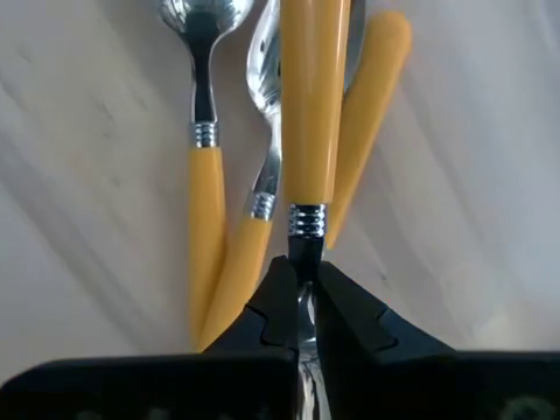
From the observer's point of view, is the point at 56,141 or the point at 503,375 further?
the point at 56,141

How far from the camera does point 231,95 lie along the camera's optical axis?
0.15 m

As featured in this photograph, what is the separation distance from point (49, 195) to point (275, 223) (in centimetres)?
9.1

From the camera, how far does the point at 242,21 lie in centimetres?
14.3

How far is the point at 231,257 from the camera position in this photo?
155mm

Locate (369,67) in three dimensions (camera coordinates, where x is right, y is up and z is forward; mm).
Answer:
(35, 56, 149)

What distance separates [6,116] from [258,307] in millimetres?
129

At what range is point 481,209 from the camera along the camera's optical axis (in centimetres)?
17.7

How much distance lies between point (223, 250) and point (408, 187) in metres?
0.09

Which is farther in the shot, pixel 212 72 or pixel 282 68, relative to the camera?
pixel 212 72

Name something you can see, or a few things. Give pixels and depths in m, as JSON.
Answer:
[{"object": "orange-handled spoon", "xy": [309, 105], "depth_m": 0.091}]

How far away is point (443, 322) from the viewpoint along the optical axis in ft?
0.62

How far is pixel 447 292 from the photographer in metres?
0.19

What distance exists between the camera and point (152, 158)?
150 millimetres

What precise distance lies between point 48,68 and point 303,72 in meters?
0.10

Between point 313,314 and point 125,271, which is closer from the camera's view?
point 313,314

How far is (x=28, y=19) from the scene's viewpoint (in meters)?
0.13

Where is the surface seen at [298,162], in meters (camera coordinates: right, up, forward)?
(0.005, 0.012, 0.095)
